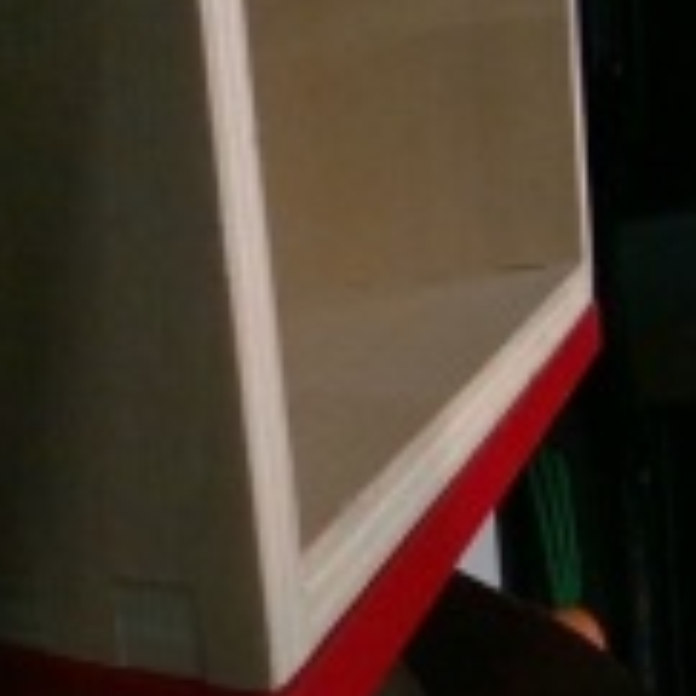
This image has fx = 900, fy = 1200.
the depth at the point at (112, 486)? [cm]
6.6 centimeters
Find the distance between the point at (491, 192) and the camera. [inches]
5.4 inches
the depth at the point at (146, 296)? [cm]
6.2 centimeters
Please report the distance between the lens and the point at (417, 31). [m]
0.139 meters
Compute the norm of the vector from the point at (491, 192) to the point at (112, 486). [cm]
8.5 centimeters
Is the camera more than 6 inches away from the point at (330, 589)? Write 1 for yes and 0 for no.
0
